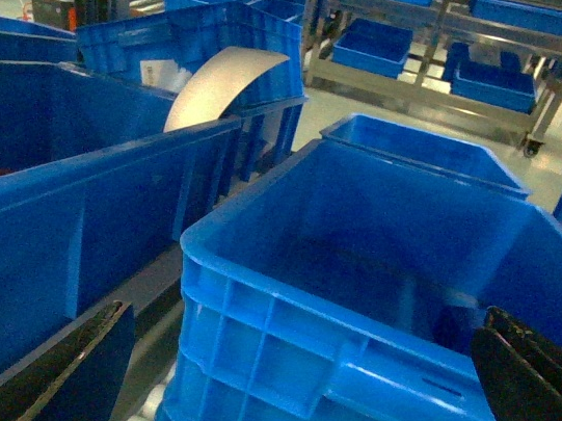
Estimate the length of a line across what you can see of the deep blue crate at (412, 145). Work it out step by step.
Actual size: about 33.3 cm
Edge pixels: (335, 123), (515, 176)
Size in the image = sqrt((515 - 335)^2 + (176 - 123)^2) = 188 px
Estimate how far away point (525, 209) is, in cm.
56.0
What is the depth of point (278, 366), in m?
0.250
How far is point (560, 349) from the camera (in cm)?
7.8
